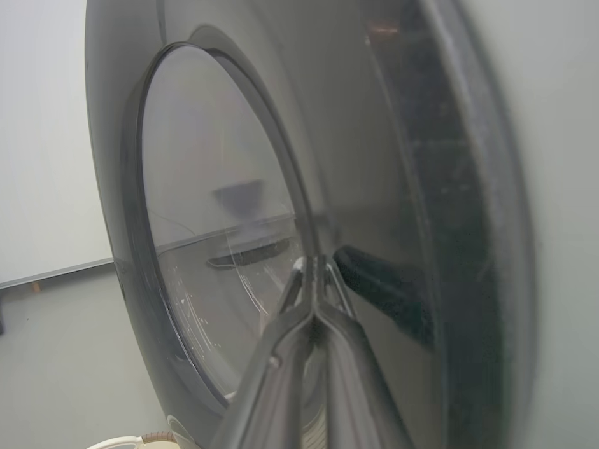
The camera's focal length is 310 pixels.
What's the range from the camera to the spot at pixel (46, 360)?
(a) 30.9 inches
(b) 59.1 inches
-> (a) 30.9 inches
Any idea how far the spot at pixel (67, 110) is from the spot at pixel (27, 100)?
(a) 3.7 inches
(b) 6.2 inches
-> (a) 3.7 inches
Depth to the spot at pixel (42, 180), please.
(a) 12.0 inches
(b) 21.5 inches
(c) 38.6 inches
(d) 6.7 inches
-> (c) 38.6 inches
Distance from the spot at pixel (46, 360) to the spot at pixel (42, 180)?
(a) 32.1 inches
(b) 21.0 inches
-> (b) 21.0 inches
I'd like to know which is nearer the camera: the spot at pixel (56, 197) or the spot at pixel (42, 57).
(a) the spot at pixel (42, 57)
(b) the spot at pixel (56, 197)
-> (a) the spot at pixel (42, 57)
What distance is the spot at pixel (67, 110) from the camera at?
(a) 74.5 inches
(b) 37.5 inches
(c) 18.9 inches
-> (b) 37.5 inches
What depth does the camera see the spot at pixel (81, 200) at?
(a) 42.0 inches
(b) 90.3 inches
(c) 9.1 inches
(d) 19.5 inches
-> (a) 42.0 inches
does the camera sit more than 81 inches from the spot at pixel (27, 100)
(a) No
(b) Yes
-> (a) No
